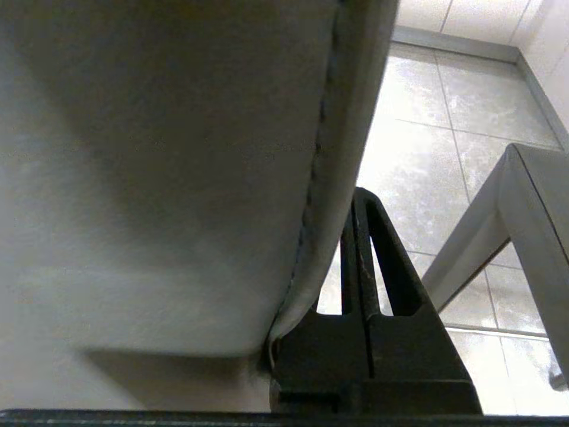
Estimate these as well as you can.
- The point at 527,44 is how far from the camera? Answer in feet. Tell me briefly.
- It's about 5.3 ft away.
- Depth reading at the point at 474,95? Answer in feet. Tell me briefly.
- Close to 4.7 ft.
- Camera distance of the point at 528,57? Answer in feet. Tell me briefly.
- Roughly 5.3 ft from the viewpoint.
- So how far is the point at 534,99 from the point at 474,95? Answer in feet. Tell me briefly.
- Somewhere around 0.9 ft.
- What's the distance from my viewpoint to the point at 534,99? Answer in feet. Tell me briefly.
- About 4.7 ft.
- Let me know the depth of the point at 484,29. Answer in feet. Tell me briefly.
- I'd say 5.3 ft.
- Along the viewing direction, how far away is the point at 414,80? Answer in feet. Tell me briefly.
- About 4.8 ft.
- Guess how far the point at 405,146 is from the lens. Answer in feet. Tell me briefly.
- Somewhere near 4.0 ft.
